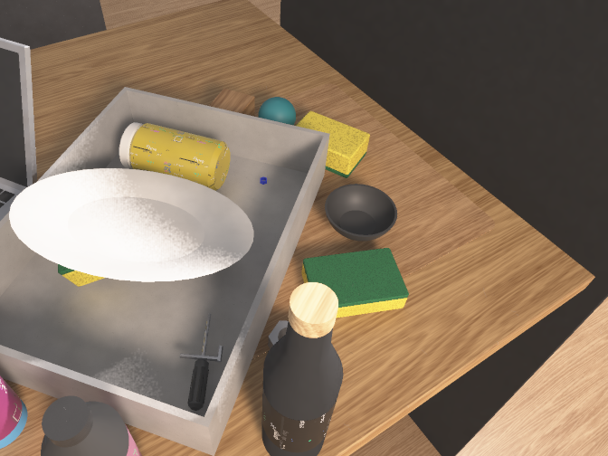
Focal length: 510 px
Say the depth of pixel 514,396. Tell me briefly.
About 1.521 m.
What distance separates the plate at 131,224 from the camera? Tell me briefly.
The camera is 0.525 m from the plate at 131,224.
In this picture, how far from the camera is the sponge at 359,280? Tell me briefly.
The depth is 0.573 m.
Please estimate how far the plate at 131,224 lies from the sponge at 359,280. Tell me briefly.
Around 0.256 m.
Can you tell how far the bottle at 302,375 is from the camera? Tell me briefly.
Roughly 0.347 m.
From where this photo was taken, how far away is the jar at 175,154? Tell me briefly.
About 0.637 m from the camera.
